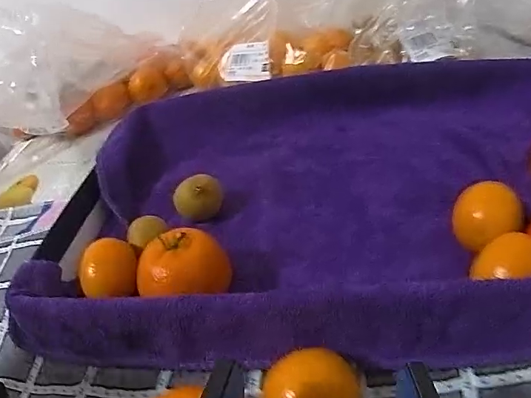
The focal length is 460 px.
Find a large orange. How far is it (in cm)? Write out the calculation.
Position in the image: (184, 259)
Opposite edges: (137, 263), (228, 258)
Apparent size = √((228 - 137)² + (263 - 258)²) = 91 px
Real size ≈ 4.0 cm
Depth = focal length · real size / apparent size = 460 · 4.0 / 91 = 20.2 cm
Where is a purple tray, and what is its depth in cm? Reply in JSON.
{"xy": [344, 172], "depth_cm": 26.6}
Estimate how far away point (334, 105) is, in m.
0.310
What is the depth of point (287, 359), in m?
0.156
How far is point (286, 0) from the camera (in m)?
0.364
